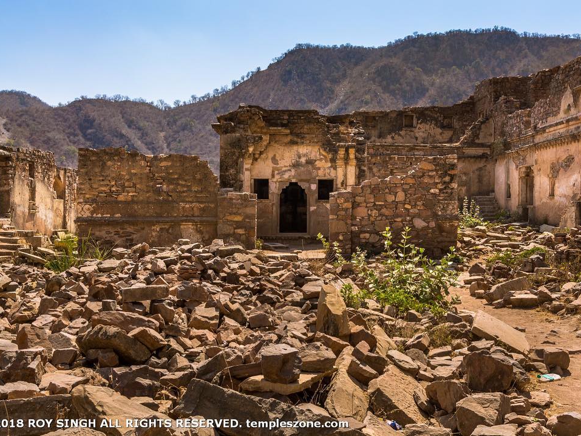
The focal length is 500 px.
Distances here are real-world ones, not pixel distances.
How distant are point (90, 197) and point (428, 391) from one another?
10108 millimetres

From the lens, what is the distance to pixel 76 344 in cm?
420

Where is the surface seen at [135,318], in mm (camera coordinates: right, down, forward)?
(-1376, 894, 4460)

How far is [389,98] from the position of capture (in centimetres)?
5592

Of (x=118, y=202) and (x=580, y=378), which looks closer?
(x=580, y=378)

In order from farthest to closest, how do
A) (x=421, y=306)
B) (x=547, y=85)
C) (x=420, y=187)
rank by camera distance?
(x=547, y=85)
(x=420, y=187)
(x=421, y=306)

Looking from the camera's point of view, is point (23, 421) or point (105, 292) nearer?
point (23, 421)

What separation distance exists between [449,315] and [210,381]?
3.45m

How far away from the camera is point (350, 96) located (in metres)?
57.3

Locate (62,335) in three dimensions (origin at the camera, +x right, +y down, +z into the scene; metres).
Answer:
(-1.94, 1.00, 4.29)

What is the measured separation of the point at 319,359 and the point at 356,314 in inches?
58.3

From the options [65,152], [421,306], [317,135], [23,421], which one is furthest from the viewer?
[65,152]

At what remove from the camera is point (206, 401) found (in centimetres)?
327

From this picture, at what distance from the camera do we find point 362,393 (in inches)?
141

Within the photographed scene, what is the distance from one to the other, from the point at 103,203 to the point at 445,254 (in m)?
8.11

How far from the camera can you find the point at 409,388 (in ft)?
12.7

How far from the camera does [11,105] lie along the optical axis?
2404 inches

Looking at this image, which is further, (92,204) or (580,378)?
(92,204)

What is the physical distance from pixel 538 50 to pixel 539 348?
230 ft

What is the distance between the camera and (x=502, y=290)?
7.79m

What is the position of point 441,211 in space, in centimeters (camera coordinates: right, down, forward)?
(338, -14, 1106)

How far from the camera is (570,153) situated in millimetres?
16145

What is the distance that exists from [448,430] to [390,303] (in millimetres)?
3431
